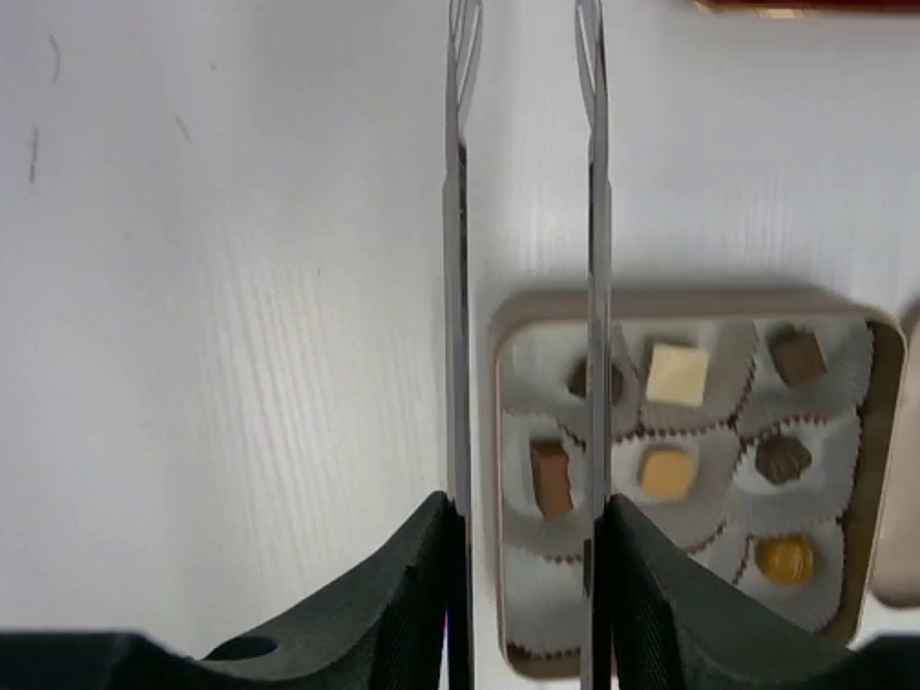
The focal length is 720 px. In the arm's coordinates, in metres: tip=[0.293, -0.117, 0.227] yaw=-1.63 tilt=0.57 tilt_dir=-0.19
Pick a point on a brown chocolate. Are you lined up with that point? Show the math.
Brown chocolate: pixel (548, 457)
Going straight down, the gripper lands at: (498, 356)
Offset right in the picture ≈ 0.026 m
Offset up in the picture ≈ -0.060 m
Picture right, in the arm's axes = (cos(yaw), sin(yaw)) = (cos(-1.63), sin(-1.63)) = (-0.059, -0.998)
Picture up, in the arm's axes = (-sin(yaw), cos(yaw)) = (0.998, -0.059)
Move = offset right * picture right + offset up * picture up = 0.026 * (-0.059, -0.998) + (-0.060) * (0.998, -0.059) = (-0.061, -0.022) m
Target = tip + move = (0.293, -0.117) + (-0.061, -0.022) = (0.232, -0.139) m
Distance to move = sqrt((-0.061)^2 + (-0.022)^2) = 0.065 m
Lined up (within 0.02 m)? 0.065 >= 0.02, so no
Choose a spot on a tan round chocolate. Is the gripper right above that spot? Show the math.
Tan round chocolate: pixel (784, 557)
Going straight down, the gripper lands at: (498, 356)
Offset right in the picture ≈ 0.153 m
Offset up in the picture ≈ -0.121 m
Picture right, in the arm's axes = (cos(yaw), sin(yaw)) = (cos(-1.63), sin(-1.63)) = (-0.059, -0.998)
Picture up, in the arm's axes = (-sin(yaw), cos(yaw)) = (0.998, -0.059)
Move = offset right * picture right + offset up * picture up = 0.153 * (-0.059, -0.998) + (-0.121) * (0.998, -0.059) = (-0.130, -0.146) m
Target = tip + move = (0.293, -0.117) + (-0.130, -0.146) = (0.163, -0.263) m
Distance to move = sqrt((-0.130)^2 + (-0.146)^2) = 0.195 m
Lined up (within 0.02 m)? 0.195 >= 0.02, so no
